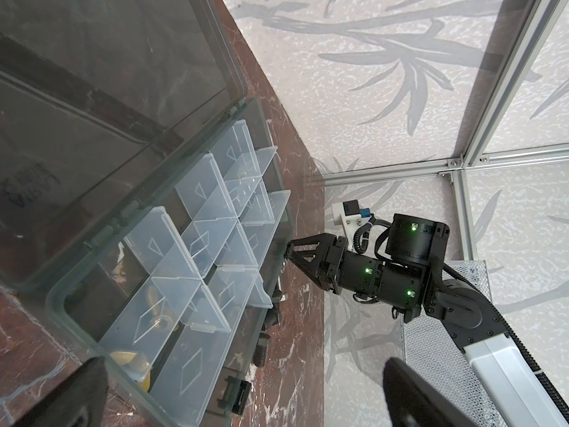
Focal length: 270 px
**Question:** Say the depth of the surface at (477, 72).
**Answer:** 55.6 cm

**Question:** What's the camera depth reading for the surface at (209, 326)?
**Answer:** 23.5 cm

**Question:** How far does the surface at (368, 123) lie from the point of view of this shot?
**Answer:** 69.4 cm

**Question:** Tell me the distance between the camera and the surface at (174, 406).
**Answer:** 19.3 cm

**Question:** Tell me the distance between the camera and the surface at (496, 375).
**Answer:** 37.0 cm

